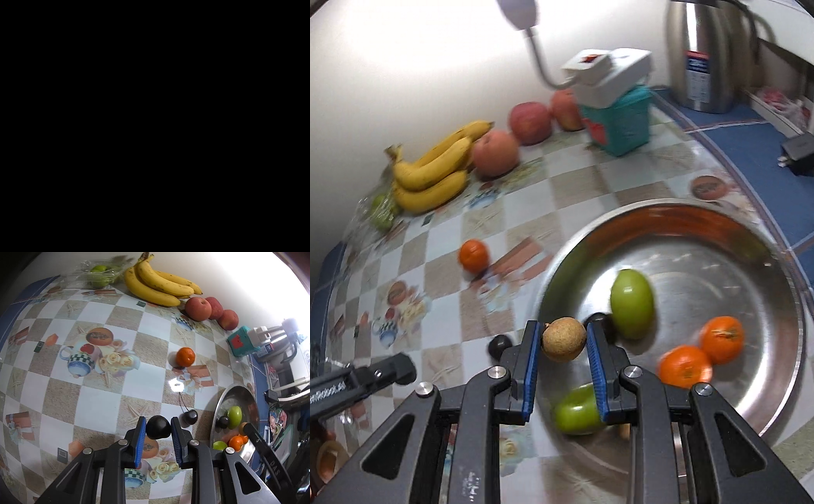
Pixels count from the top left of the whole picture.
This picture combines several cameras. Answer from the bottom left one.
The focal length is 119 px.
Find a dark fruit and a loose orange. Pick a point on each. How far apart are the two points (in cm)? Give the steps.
Dark fruit: at (158, 427), depth ≈ 10.7 cm
Loose orange: at (185, 356), depth ≈ 20.1 cm
Gap in the image plane ≈ 10.4 cm
Depth gap = 20.1 - 10.7 = 9.4 cm
Distance = √(gap in the image plane² + depth gap²) = √(10.4² + 9.4²) = 14.0 cm
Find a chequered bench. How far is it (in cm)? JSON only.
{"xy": [97, 399], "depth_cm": 16.3}
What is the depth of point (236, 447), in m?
0.203
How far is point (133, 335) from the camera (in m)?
0.205
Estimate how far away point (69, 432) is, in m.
0.135
